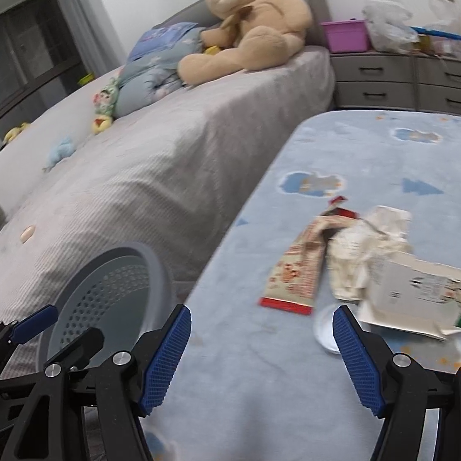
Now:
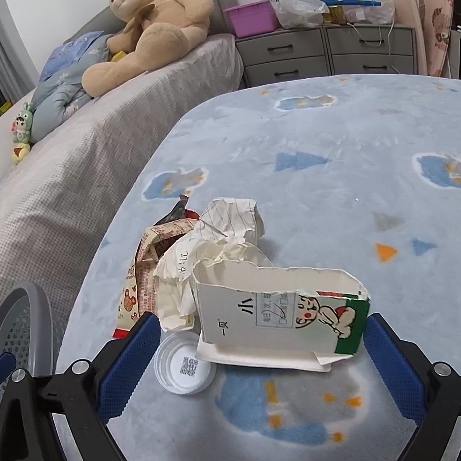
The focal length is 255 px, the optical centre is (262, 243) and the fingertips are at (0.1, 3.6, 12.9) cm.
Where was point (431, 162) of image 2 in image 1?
out of view
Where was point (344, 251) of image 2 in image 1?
[456, 262]
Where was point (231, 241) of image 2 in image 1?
[393, 239]
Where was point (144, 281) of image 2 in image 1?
[307, 259]
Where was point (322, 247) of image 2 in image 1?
[443, 256]
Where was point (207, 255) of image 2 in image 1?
[374, 246]
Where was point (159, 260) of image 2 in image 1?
[327, 243]
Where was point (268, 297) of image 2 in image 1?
[432, 278]
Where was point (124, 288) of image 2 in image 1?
[282, 262]
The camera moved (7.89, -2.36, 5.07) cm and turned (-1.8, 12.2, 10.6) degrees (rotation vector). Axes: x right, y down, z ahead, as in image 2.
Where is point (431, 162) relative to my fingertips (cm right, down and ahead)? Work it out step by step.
Match in image 1: out of view, so can't triangulate
Depth by eye ≈ 19.3 cm
Right of the camera ≈ 16.0 cm
Down from the camera ≈ -7.7 cm
Offset = (right, down, depth) - fingertips = (16.0, -7.7, 19.3) - (0.1, 3.6, 12.9) = (15.9, -11.3, 6.4) cm
Between the fingers? no
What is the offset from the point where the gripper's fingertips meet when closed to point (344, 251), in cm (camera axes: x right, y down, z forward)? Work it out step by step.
Match in image 1: (456, 262)
Lens distortion: too large to triangulate
Depth by eye ≈ 16.5 cm
Right of the camera ≈ 5.5 cm
Down from the camera ≈ 0.5 cm
Offset = (right, down, depth) - fingertips = (5.5, 0.5, 16.5) - (0.1, 3.6, 12.9) = (5.4, -3.1, 3.6) cm
Between the fingers? no
